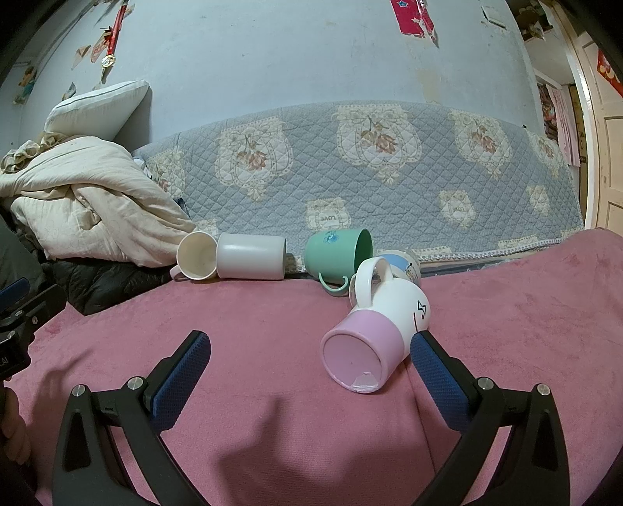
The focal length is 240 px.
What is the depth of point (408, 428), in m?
0.139
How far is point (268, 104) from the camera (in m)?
0.539
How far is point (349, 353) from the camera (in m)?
0.176
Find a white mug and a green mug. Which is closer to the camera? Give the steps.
White mug: at (195, 255), depth ≈ 38.1 cm
Green mug: at (334, 253), depth ≈ 34.2 cm
Compare the depths: 34.2 < 38.1
Answer: green mug
